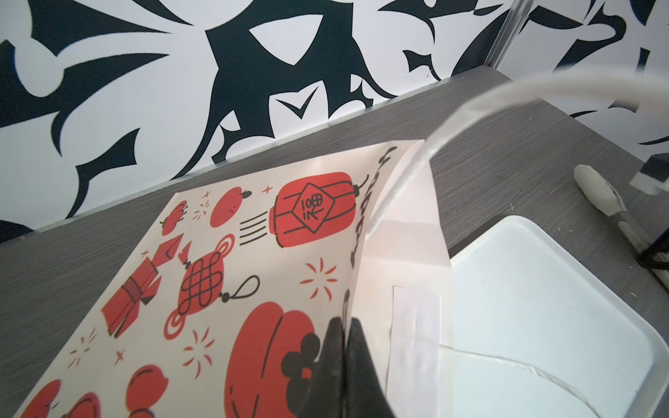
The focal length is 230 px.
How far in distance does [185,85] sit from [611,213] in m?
0.698

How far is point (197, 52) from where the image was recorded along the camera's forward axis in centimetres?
31.3

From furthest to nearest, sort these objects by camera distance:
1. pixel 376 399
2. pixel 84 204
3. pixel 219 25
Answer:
pixel 84 204 > pixel 219 25 > pixel 376 399

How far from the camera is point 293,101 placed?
0.435 meters

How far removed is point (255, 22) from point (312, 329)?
37.1 centimetres

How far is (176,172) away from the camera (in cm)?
40.7

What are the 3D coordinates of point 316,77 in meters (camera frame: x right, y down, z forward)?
(-0.047, -0.210, 0.428)

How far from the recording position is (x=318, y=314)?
0.436 ft

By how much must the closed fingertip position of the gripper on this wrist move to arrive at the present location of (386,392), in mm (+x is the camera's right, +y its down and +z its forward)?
(38, 103, 104)

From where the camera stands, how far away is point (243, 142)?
436 millimetres

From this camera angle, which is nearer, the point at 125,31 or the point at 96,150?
the point at 125,31

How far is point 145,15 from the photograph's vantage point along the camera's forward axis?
266 mm

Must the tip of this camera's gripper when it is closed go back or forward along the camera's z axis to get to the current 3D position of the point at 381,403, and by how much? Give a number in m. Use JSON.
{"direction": "back", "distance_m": 0.035}

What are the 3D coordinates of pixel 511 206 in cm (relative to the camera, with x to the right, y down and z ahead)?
(28.1, 1.2, 39.0)

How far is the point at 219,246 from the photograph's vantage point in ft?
0.682

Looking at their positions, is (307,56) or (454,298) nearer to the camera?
(454,298)

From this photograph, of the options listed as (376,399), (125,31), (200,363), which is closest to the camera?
(376,399)

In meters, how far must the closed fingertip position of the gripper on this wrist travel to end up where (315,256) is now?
0.065

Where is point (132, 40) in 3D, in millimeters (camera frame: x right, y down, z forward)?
(-248, -174, 273)

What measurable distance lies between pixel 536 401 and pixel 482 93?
0.560 m

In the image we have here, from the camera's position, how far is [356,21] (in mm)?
400

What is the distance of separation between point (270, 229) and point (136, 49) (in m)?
0.286

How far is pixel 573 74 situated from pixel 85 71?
90.2 centimetres

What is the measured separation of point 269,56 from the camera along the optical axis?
363 millimetres

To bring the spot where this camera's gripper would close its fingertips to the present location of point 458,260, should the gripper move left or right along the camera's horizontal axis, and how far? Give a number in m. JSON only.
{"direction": "right", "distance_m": 0.163}

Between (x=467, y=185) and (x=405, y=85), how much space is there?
29.2 cm

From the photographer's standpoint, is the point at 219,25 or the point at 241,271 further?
the point at 219,25
